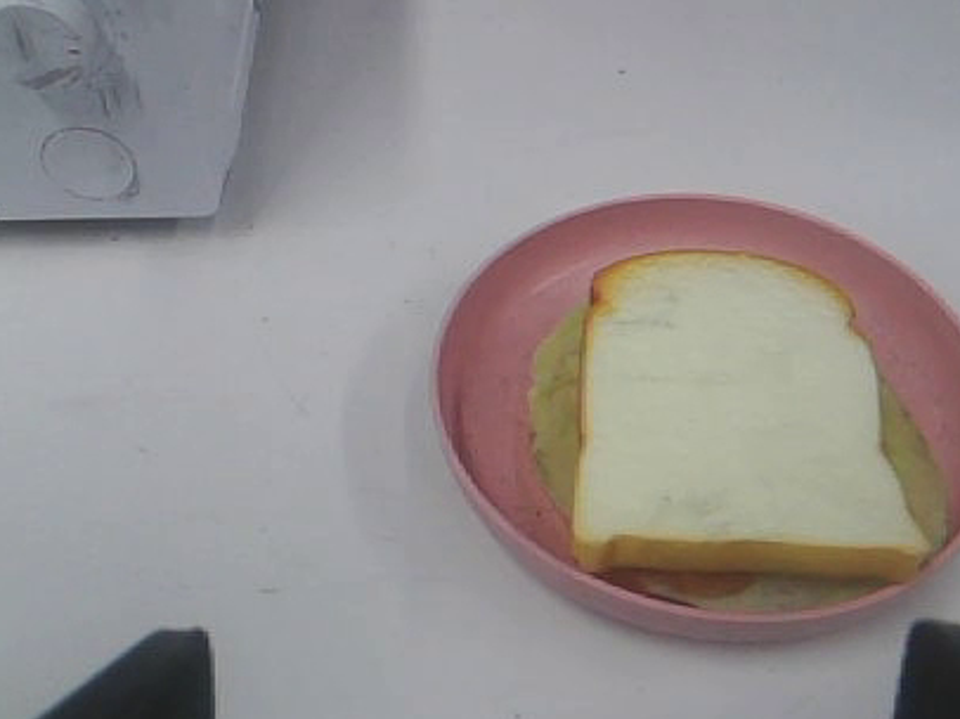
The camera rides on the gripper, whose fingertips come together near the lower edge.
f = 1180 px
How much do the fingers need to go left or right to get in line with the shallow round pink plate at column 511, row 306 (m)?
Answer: About 0.010 metres to the left.
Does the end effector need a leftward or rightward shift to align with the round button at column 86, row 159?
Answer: Going by the photo, left.
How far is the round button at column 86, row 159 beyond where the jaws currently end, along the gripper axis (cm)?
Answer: Something like 38.4 centimetres.
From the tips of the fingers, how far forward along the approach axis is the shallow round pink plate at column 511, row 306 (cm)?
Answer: About 36.3 centimetres.
